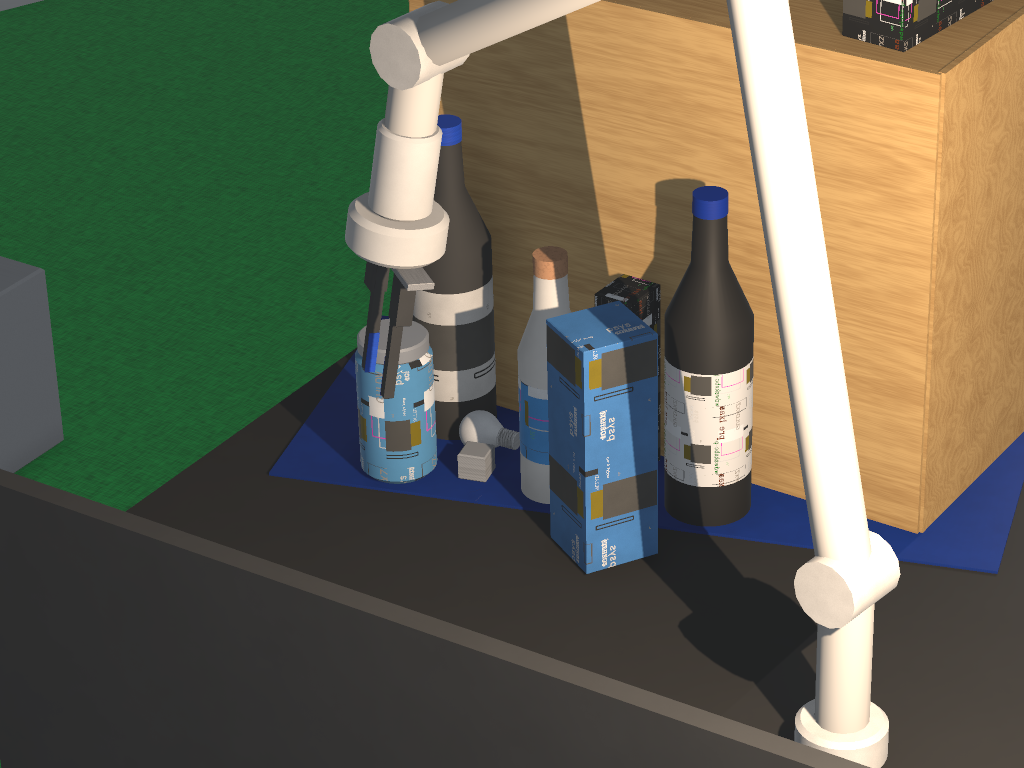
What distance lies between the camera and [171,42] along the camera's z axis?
18.613 feet

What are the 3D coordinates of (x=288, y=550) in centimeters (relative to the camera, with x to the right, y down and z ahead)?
(-19.3, 14.4, 255.6)

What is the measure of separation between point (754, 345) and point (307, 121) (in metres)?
2.87

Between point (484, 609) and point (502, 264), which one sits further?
point (502, 264)

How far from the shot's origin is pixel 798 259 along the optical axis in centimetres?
208.7

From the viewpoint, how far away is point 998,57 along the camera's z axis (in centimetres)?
242.5

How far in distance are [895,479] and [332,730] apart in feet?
1.81

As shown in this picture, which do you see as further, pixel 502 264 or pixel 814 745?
pixel 502 264

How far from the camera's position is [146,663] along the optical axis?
2406 millimetres

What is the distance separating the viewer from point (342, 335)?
15.141ft

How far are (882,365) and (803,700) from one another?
316 millimetres

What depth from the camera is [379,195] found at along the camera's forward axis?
237.0cm

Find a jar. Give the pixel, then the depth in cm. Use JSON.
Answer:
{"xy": [400, 419], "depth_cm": 260.5}

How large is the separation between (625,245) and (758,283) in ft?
0.44

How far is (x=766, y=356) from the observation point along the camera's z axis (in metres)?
2.56

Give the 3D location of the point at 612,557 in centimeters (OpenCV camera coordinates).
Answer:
(8.5, 14.7, 251.0)

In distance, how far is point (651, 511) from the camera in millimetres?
2507

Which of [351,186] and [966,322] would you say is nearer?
[966,322]
